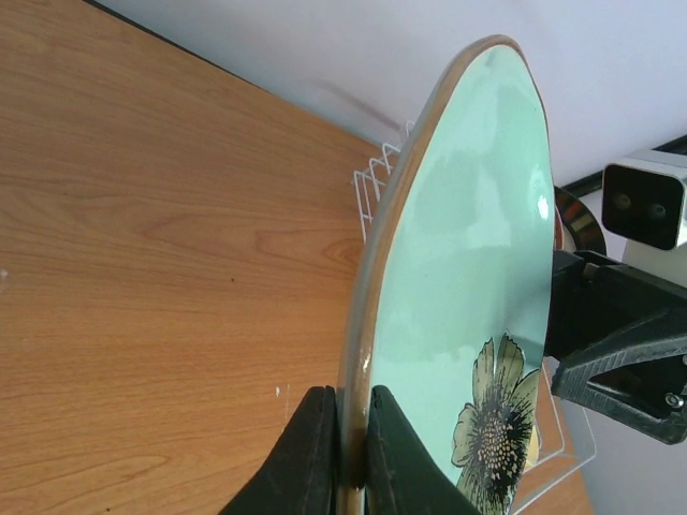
From where this photo was taken, how far away is the light teal plate located at [472, 268]?

16.5 cm.

how much further back is the dish rack located at [376, 182] compared to the spot at pixel [262, 248]

By about 19.3 cm.

how far is the spot at pixel [420, 148] from the light teal plate located at [472, 268] in real life

Estimated: 9.1 cm.

Which has more distance from the camera: the spot at pixel [497, 495] or the spot at pixel [388, 207]?

The spot at pixel [497, 495] lies farther out.

What's the as-the-crow-flies distance from the dish rack located at [376, 182] to the spot at pixel [289, 453]?

Straight line: 55.9 cm.

